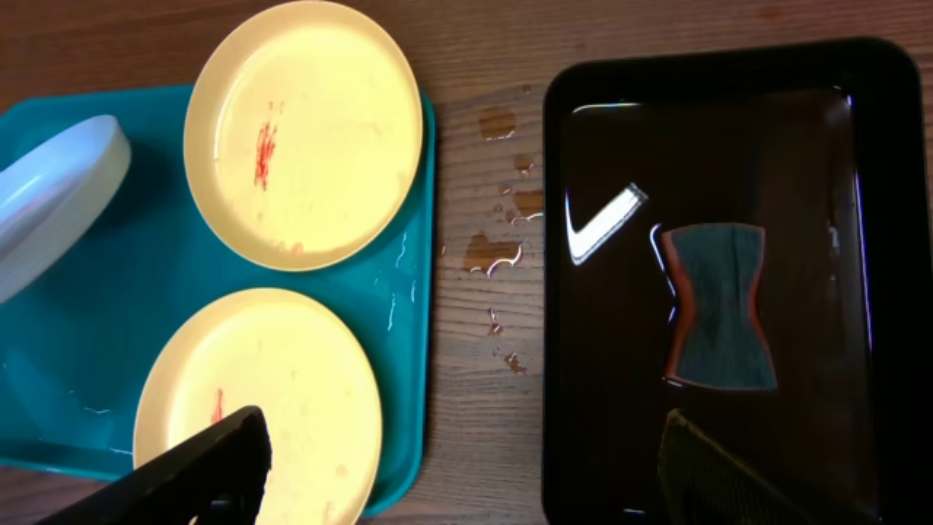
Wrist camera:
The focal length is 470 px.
Up or down: where is the top plate seen at 302,123 in the image relative to the small plate seen at 264,352?
Answer: up
gripper left or right of the top plate seen at 302,123?
Answer: right
To get the small plate seen at 264,352 to the horizontal middle of the wrist-camera image, which way does it need to be moved sideways?
Answer: right
